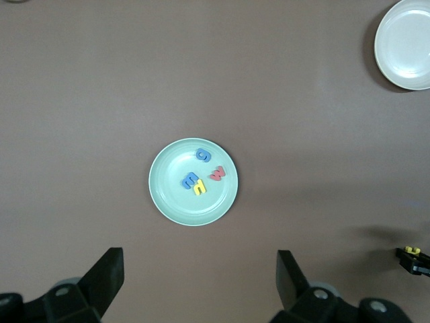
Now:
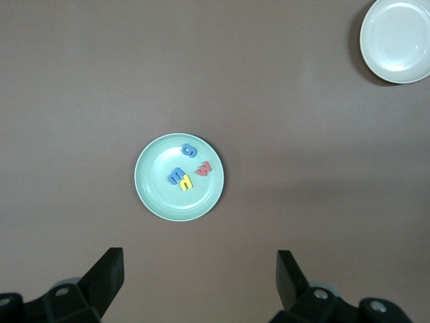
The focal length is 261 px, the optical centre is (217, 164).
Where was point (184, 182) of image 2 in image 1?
[198, 186]
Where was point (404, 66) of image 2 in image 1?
[418, 73]
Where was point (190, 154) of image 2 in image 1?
[204, 159]
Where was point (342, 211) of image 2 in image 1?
[355, 217]
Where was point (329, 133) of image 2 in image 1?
[343, 139]
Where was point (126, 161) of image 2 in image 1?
[140, 165]
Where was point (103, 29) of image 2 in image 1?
[119, 34]
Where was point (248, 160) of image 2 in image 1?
[261, 165]
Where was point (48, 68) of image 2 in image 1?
[63, 72]
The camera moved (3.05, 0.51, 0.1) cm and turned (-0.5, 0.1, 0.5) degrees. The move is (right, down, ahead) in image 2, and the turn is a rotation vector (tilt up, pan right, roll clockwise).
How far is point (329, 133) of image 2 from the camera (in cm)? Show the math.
Same point in image 1: (343, 139)
Lens distortion: small
Corrected for the turn = (343, 139) rotated by (0.5, -0.1, -0.5) degrees = (342, 136)
Parallax in x = 342 - 329 = 13 px
Pixels from centre = 342 - 217 = 125 px
Depth = (focal length × move right - pixels from centre × move ahead) / parallax = (261 × 3.05 - 125 × 0.1) / 13 = (796.05 - 12.5) / 13 = 783.55 / 13 = 60.3 cm
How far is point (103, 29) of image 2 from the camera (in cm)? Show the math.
Same point in image 1: (119, 34)
Lens distortion: small
Corrected for the turn = (119, 34) rotated by (0.5, -0.1, -0.5) degrees = (117, 32)
Parallax in x = 117 - 103 = 14 px
Pixels from centre = 117 - 217 = -100 px
Depth = (focal length × move right - pixels from centre × move ahead) / parallax = (261 × 3.05 - (-100) × 0.1) / 14 = (796.05 - (-10)) / 14 = 806.05 / 14 = 57.6 cm
